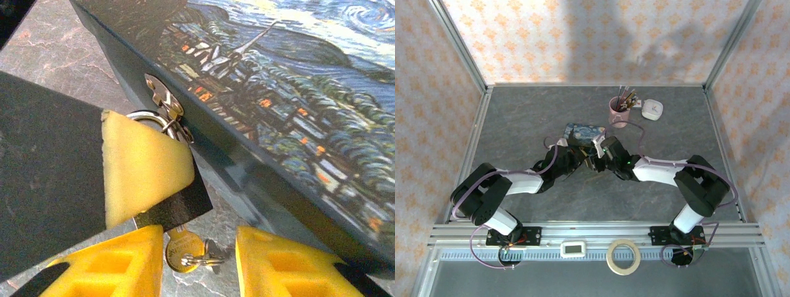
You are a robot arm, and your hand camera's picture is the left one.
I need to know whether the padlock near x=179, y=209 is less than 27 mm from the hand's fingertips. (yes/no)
Yes.
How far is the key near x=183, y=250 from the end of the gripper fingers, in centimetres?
Approx. 1.4 cm.
